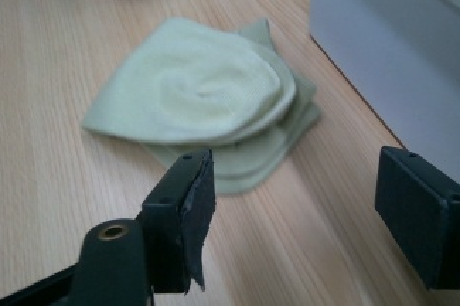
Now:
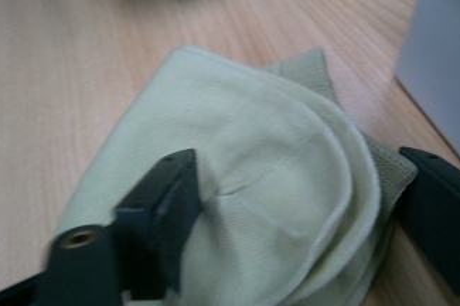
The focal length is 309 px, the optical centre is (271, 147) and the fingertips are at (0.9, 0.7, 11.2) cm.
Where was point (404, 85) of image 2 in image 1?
[315, 39]
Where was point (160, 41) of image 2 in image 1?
[148, 14]
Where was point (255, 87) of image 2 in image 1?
[221, 40]
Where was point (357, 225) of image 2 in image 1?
[280, 101]
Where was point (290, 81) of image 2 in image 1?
[244, 38]
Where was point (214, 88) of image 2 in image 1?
[193, 39]
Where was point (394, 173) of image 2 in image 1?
[304, 87]
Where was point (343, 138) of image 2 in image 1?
[276, 69]
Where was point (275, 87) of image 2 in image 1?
[234, 41]
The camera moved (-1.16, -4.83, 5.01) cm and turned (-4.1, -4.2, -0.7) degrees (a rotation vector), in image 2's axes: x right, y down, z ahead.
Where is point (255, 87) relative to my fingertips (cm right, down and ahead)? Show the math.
In image 1: (221, 40)
Lens distortion: small
With the camera's turn undone = (221, 40) rotated by (4.1, 4.2, 0.7) degrees = (244, 15)
Disparity in y = 15 - 87 = -72 px
Pixels from centre = 15 - 147 = -132 px
Depth = (focal length · move down - pixels from centre · move ahead) / disparity = (309 · (-4.83) - (-132) · 5.01) / (-72) = (-1492.47 - (-661.32)) / (-72) = -831.15 / (-72) = 11.5 cm
Right of the camera = (x - centre x) · depth / focal length = (255 - 271) · 11.5 / 309 = -0.6 cm
Down from the camera = (y - centre y) · depth / focal length = (87 - 147) · 11.5 / 309 = -2.2 cm
Offset = (right, down, depth) - fingertips = (-0.6, -2.2, 11.5) - (0.9, 0.7, 11.2) = (-1.5, -2.9, 0.3) cm
Would the fingertips close on that exact spot? no
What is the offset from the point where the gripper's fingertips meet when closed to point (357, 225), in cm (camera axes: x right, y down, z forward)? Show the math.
In image 1: (280, 101)
Lens distortion: small
With the camera's turn undone = (280, 101) rotated by (4.1, 4.2, 0.7) degrees = (304, 78)
Disparity in y = 78 - 225 = -147 px
Pixels from centre = 78 - 147 = -69 px
Depth = (focal length · move down - pixels from centre · move ahead) / disparity = (309 · (-4.83) - (-69) · 5.01) / (-147) = (-1492.47 - (-345.69)) / (-147) = -1146.78 / (-147) = 7.8 cm
Right of the camera = (x - centre x) · depth / focal length = (357 - 271) · 7.8 / 309 = 2.2 cm
Down from the camera = (y - centre y) · depth / focal length = (225 - 147) · 7.8 / 309 = 2.0 cm
Offset = (right, down, depth) - fingertips = (2.2, 2.0, 7.8) - (0.9, 0.7, 11.2) = (1.3, 1.3, -3.4) cm
Would the fingertips close on that exact spot? maybe
